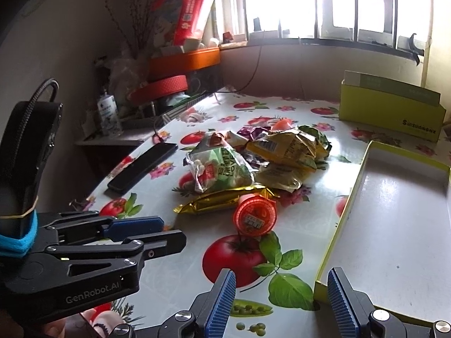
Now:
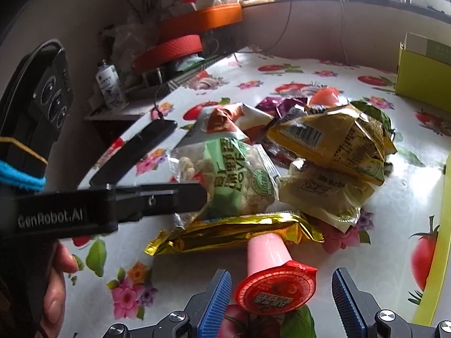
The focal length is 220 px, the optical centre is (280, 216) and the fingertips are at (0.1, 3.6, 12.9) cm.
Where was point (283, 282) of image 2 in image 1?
[258, 207]
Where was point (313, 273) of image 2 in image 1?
[274, 203]
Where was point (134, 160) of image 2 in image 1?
[145, 171]
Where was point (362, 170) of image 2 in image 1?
[301, 162]
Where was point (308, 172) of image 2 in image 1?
[270, 166]
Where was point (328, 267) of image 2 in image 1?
[283, 213]
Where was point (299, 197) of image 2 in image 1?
[266, 179]
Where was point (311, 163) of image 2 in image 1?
[272, 162]
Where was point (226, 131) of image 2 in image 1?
[221, 145]
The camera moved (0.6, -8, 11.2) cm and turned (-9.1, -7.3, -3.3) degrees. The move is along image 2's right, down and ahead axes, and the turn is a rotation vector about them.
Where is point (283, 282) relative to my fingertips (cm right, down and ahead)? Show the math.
Match in image 1: (258, 207)
Lens distortion: small
With the camera's turn undone = (258, 207) rotated by (9.1, 7.3, 3.3) degrees = (288, 171)
Shift in y = 171 - 282 = -111 px
Pixels from centre = 171 - 216 = -45 px
Depth = (focal length × move down - pixels from centre × move ahead) / shift = (220 × (-8) - (-45) × 11.2) / (-111) = (-1760 - (-504)) / (-111) = -1256 / (-111) = 11.3 cm
Right of the camera ≈ 0.1 cm
Down from the camera ≈ 3.6 cm
From the fingertips = (right, down, depth) - fingertips = (0.1, 3.6, 11.3) - (0.1, 3.6, 12.9) = (0.0, 0.0, -1.6) cm
Between the fingers? yes
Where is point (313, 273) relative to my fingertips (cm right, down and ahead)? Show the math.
Match in image 1: (274, 203)
Lens distortion: small
With the camera's turn undone = (274, 203) rotated by (9.1, 7.3, 3.3) degrees = (304, 168)
Shift in y = 168 - 273 = -105 px
Pixels from centre = 168 - 216 = -48 px
Depth = (focal length × move down - pixels from centre × move ahead) / shift = (220 × (-8) - (-48) × 11.2) / (-105) = (-1760 - (-537.6)) / (-105) = -1222.4 / (-105) = 11.6 cm
Right of the camera = (x - centre x) × depth / focal length = (313 - 280) × 11.6 / 220 = 1.7 cm
Down from the camera = (y - centre y) × depth / focal length = (273 - 216) × 11.6 / 220 = 3.0 cm
From the fingertips = (right, down, depth) - fingertips = (1.7, 3.0, 11.6) - (0.1, 3.6, 12.9) = (1.6, -0.6, -1.3) cm
Between the fingers? yes
